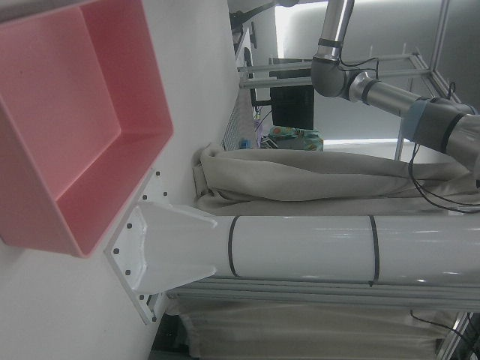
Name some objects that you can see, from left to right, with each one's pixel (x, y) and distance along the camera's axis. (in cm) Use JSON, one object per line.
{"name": "pink plastic bin", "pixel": [85, 116], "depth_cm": 53.8}
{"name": "beige curtain", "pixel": [246, 181], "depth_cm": 99.9}

